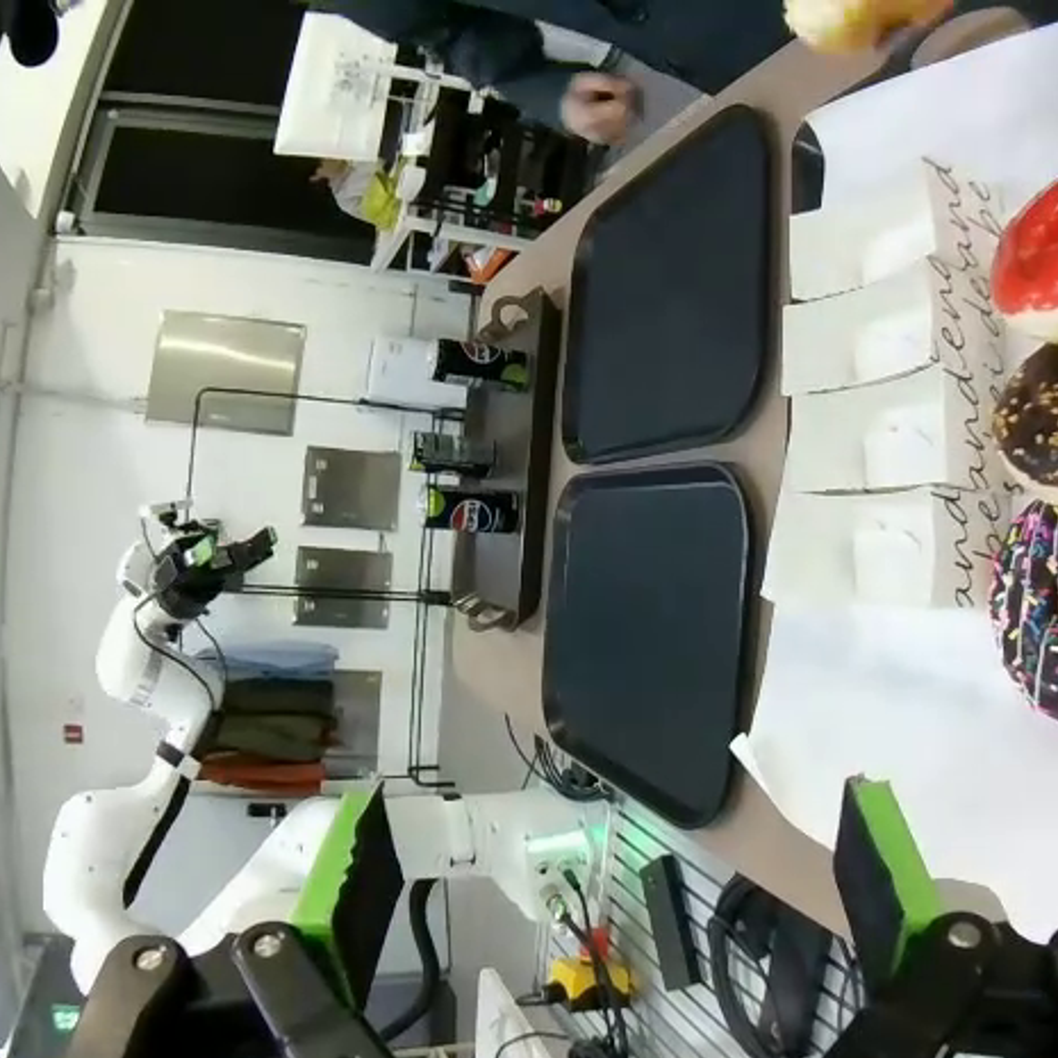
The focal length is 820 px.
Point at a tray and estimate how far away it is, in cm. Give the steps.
Pixel: (651, 544)
Endpoints: (643, 801), (648, 469)
Apparent span = √((648 − 643)² + (801 − 469)²) = 332 px
True span ≈ 27.3 cm
Distance = focal length × true span / apparent span = 820 × 27.3 / 332 = 67.4 cm
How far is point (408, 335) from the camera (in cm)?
384.2
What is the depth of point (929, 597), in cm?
33.3
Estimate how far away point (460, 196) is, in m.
2.41
